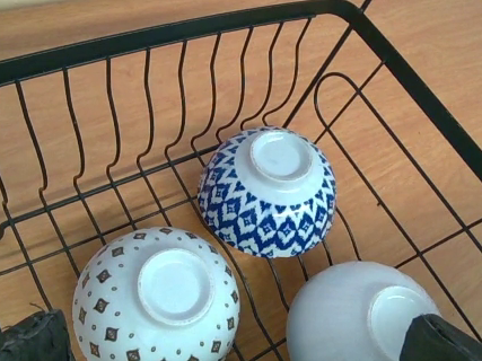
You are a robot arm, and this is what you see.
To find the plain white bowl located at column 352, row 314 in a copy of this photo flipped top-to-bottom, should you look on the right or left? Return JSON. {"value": "right"}
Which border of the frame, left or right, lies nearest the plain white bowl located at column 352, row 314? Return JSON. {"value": "right"}
